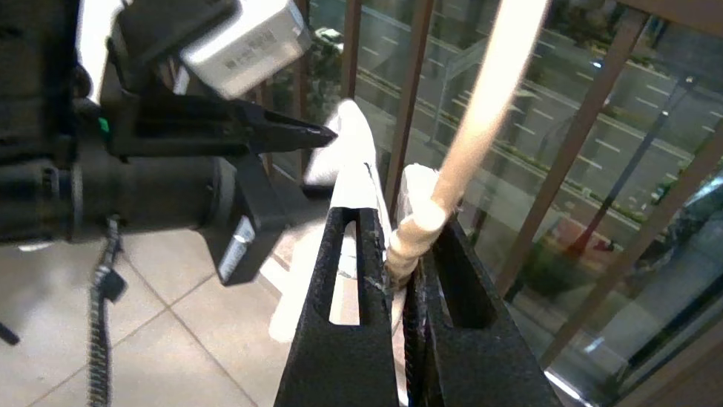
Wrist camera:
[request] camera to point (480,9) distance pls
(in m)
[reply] 0.606 metres
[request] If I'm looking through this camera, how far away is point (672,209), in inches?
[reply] 22.2 inches
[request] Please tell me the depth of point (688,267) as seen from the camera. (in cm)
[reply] 60.1 centimetres
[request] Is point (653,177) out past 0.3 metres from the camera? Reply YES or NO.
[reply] YES
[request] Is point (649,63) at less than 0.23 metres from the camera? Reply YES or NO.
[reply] NO
